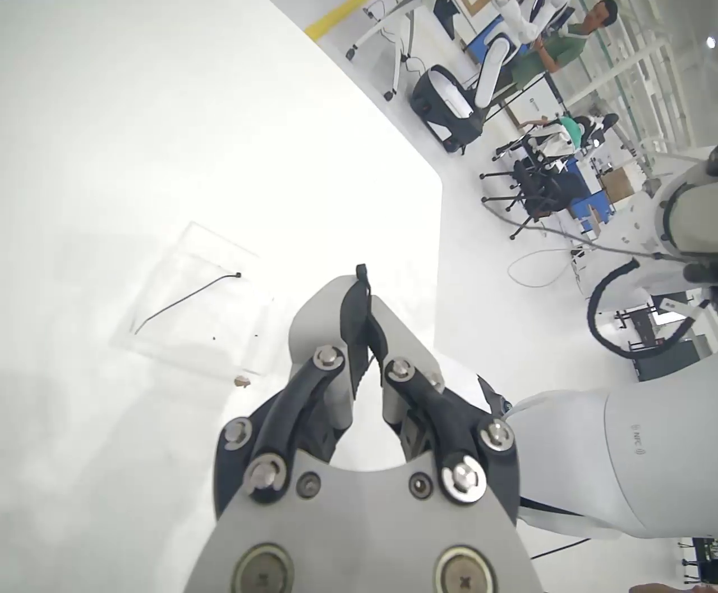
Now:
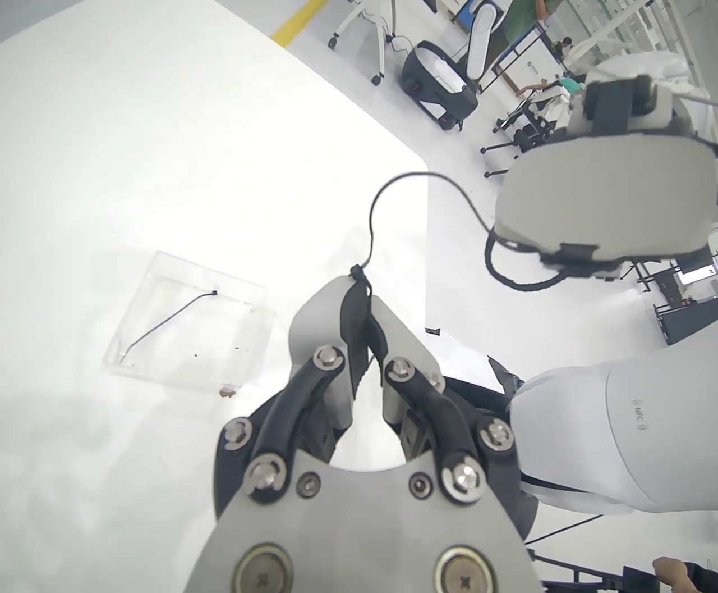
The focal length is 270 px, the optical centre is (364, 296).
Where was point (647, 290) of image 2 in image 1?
[623, 326]
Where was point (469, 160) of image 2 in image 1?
[468, 184]
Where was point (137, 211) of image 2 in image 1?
[166, 179]
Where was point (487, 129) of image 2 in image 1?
[487, 157]
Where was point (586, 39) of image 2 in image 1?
[586, 83]
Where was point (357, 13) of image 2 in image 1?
[377, 29]
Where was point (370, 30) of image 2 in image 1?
[386, 48]
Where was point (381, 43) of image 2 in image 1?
[397, 61]
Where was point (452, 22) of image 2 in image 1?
[463, 52]
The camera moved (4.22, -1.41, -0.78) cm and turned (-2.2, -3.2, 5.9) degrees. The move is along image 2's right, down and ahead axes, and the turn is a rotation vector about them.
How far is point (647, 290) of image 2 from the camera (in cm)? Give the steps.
In image 1: (623, 326)
Lens distortion: too large to triangulate
Depth ≈ 382.8 cm
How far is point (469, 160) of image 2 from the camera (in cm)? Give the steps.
In image 1: (468, 184)
Lens distortion: small
Without the rotation = (468, 184) rotated by (2.2, 3.2, -5.9) degrees = (475, 158)
Parallax in x = 475 − 469 = 6 px, too small to triangulate
Depth ≈ 238.3 cm
